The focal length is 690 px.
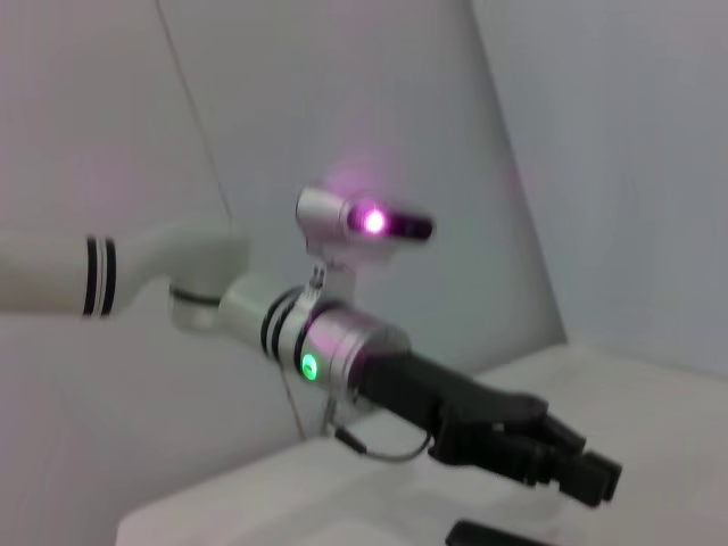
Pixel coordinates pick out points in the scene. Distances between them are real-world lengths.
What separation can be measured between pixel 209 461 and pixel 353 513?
275mm

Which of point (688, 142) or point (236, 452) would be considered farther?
point (236, 452)

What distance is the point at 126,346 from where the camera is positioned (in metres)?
0.782

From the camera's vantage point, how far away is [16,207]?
733mm

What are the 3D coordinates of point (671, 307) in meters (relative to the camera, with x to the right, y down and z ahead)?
(0.310, 0.034, 0.717)

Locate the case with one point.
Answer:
(491, 535)

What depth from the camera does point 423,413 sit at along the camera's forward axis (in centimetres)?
43.2

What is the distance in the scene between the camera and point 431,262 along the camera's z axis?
87.4 centimetres

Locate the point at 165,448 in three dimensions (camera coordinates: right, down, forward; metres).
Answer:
(-0.240, 0.203, 0.808)

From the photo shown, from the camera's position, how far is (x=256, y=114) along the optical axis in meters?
0.790

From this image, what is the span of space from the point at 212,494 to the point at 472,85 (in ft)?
1.867

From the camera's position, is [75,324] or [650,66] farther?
[75,324]

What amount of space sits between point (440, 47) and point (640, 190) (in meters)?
0.307

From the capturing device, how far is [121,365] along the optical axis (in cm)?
78.3

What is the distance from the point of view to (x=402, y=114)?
83.9cm

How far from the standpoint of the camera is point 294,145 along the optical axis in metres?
0.806

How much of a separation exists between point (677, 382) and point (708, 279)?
0.118 meters
